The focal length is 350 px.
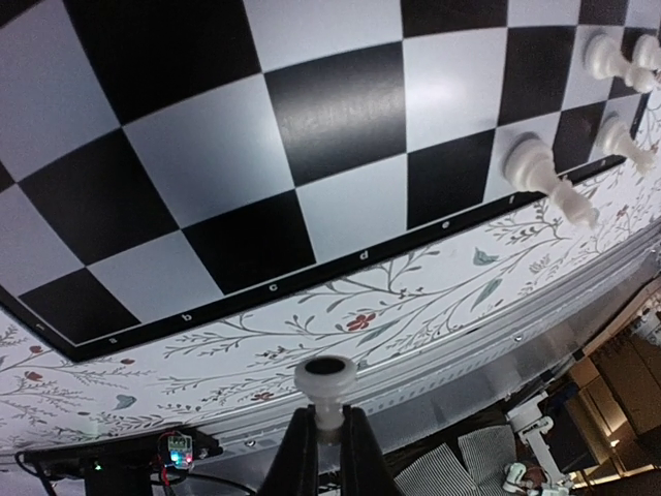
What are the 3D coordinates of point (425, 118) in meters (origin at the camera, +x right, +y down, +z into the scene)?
(0.025, -0.032, 0.085)

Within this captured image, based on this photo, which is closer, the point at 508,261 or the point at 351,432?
the point at 351,432

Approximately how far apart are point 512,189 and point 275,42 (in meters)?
0.100

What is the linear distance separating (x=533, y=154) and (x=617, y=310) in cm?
74.5

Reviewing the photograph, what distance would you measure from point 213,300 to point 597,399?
542.7cm

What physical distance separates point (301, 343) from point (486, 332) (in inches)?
6.96

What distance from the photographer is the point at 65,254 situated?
0.077 metres

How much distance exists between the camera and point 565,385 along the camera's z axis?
2.575m

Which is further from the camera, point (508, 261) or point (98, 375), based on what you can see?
point (508, 261)

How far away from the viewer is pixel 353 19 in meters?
0.062

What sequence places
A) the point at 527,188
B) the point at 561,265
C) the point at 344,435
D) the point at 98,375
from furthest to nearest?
the point at 561,265 > the point at 98,375 > the point at 527,188 > the point at 344,435

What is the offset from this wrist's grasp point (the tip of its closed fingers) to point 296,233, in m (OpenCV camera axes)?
(-0.009, -0.055, 0.006)

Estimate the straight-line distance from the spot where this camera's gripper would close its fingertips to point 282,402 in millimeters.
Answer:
159

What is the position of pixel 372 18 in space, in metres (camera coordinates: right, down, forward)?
(0.009, -0.047, 0.063)

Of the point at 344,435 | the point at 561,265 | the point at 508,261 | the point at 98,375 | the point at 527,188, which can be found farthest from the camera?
the point at 561,265

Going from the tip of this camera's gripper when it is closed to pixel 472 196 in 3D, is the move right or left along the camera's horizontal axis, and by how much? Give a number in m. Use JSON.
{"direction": "right", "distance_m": 0.049}

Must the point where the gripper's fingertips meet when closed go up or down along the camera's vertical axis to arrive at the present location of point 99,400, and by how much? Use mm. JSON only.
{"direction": "down", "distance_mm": 42}

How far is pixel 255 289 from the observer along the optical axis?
11.2 centimetres

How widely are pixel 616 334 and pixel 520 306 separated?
2.323ft

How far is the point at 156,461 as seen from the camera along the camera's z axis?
0.238m

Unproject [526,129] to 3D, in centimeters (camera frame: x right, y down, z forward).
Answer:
(6.5, -3.7, 9.9)

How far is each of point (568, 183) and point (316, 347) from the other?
14.8 centimetres

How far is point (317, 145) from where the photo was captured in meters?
0.081

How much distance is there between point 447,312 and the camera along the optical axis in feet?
0.704

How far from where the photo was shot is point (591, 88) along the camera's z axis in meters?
0.094

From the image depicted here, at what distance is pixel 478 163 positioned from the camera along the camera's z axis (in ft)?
0.338

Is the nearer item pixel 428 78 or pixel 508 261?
pixel 428 78
